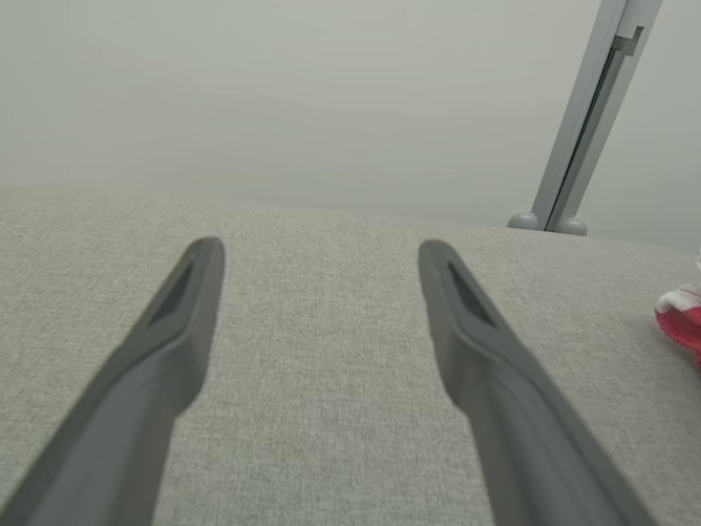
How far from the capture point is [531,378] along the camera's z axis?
0.08 meters

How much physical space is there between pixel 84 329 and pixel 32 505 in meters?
0.24

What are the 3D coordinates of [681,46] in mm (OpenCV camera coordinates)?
(399, -260, 600)

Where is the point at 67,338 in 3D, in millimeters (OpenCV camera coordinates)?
(-144, 39, 261)

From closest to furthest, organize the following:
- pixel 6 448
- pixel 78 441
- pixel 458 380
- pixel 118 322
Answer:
pixel 78 441
pixel 458 380
pixel 6 448
pixel 118 322

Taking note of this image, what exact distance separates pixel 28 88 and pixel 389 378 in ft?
2.19

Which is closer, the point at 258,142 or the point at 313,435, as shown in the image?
the point at 313,435

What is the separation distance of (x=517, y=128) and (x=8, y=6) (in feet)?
2.18

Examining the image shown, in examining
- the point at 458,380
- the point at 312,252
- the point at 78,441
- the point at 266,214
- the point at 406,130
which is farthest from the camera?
the point at 406,130

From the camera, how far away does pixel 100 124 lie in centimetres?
68.0

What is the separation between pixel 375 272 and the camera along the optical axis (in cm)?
34.0

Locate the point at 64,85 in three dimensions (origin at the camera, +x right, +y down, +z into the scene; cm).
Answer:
(-38.0, -23.5, 65.1)

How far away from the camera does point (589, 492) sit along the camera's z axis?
0.206 feet

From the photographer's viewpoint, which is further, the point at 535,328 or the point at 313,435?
the point at 535,328

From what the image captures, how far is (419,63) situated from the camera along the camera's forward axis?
62.0 cm

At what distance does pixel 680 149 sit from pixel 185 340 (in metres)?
0.77

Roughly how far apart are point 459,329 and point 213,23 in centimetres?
62.7

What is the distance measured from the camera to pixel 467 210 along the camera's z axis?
734mm

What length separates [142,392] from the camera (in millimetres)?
70

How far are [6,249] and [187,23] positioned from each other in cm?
39.8

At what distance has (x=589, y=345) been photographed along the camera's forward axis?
295 mm

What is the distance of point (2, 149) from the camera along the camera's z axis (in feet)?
2.32

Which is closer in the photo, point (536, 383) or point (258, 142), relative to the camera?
point (536, 383)
